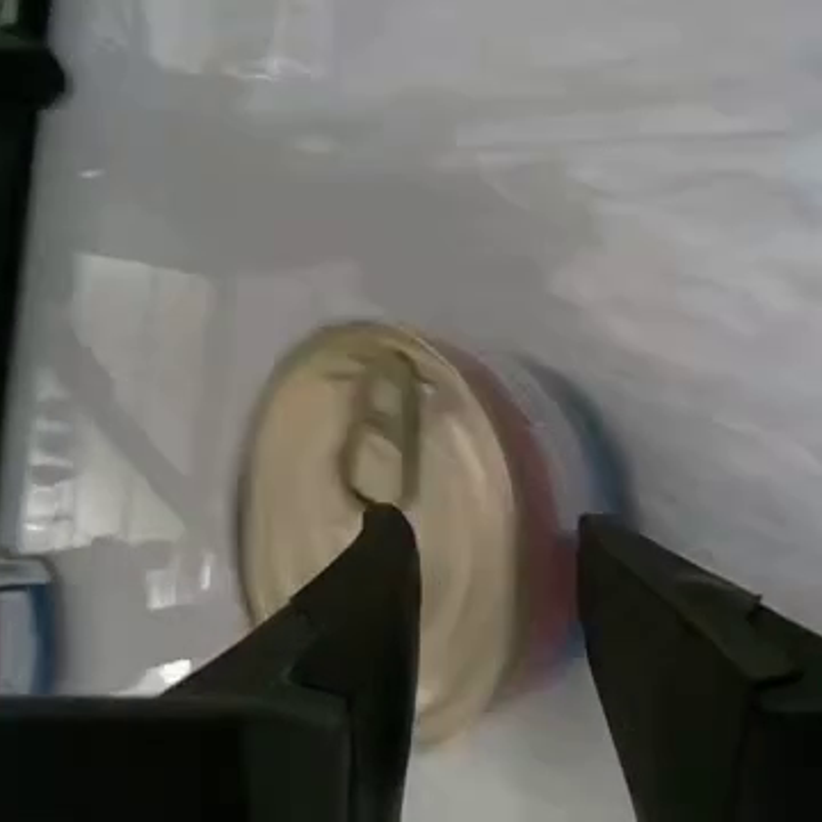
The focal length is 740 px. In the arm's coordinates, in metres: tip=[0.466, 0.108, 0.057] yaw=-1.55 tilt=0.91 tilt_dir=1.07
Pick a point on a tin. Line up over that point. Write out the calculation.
Tin: at (460, 546)
Where the gripper would land: (689, 513)
Error right in the picture: about -0.019 m
Error up in the picture: about -0.005 m
Picture right, in the arm's axes = (cos(yaw), sin(yaw)) = (cos(-1.55), sin(-1.55)) = (0.021, -1.000)
Picture up, in the arm's axes = (-sin(yaw), cos(yaw)) = (1.000, 0.021)
Move = error right * picture right + error up * picture up = -0.019 * (0.021, -1.000) + (-0.005) * (1.000, 0.021) = (-0.005, 0.019) m
New position = tip + move = (0.466, 0.108) + (-0.005, 0.019) = (0.461, 0.127) m
Length of the move = sqrt((-0.005)^2 + 0.019^2) = 0.01965 m
Lined up to begin with (within 0.02 m)? 0.01965 < 0.02, so yes
